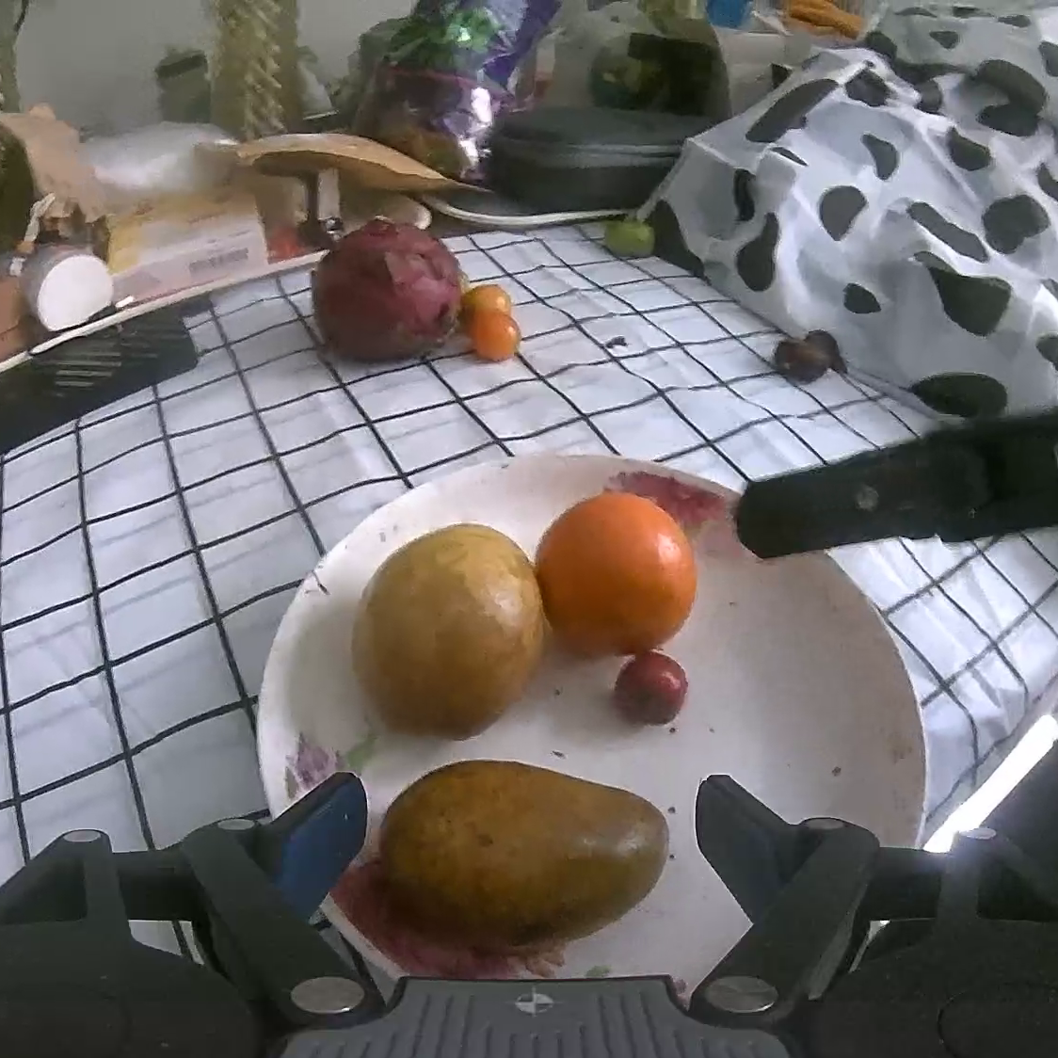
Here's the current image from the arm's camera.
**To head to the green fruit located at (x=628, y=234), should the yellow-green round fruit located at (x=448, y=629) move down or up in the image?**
up

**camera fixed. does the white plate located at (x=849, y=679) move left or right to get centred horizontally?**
left

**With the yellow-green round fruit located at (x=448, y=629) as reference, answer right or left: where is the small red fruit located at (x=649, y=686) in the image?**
right

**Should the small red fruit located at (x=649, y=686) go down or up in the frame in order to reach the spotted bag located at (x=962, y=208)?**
up

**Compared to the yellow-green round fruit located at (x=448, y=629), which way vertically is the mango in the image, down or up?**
down

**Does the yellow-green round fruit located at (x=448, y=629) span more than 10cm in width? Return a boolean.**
false

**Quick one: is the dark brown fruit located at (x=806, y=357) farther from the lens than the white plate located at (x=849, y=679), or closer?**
farther

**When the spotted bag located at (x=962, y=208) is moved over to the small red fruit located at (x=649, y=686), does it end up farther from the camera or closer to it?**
closer

